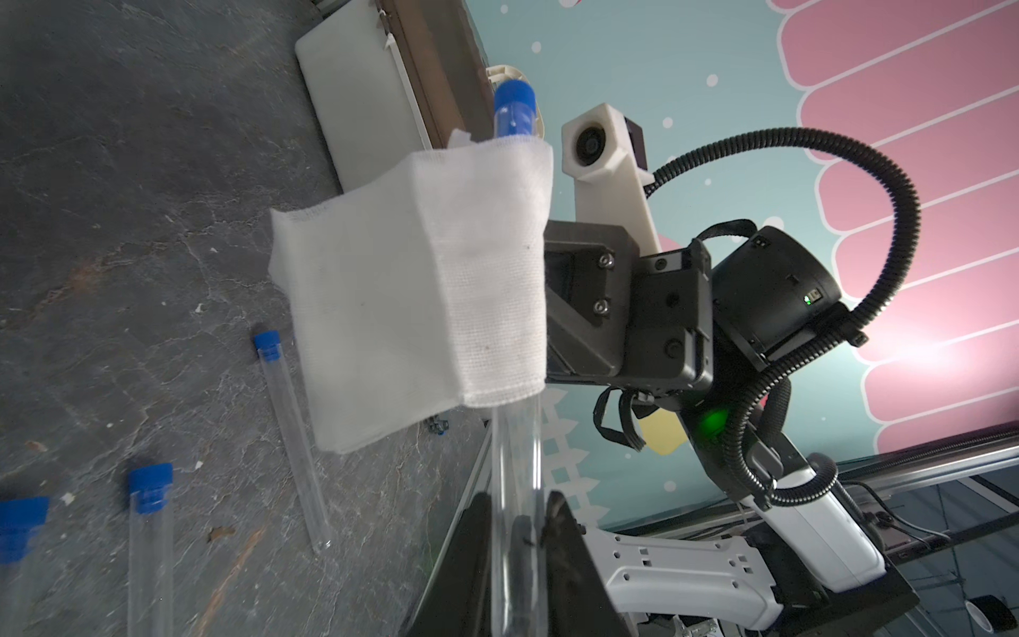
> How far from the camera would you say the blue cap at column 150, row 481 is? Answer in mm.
The blue cap at column 150, row 481 sits about 183 millimeters away.
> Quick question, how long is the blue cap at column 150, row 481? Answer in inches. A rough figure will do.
That's around 1 inch.
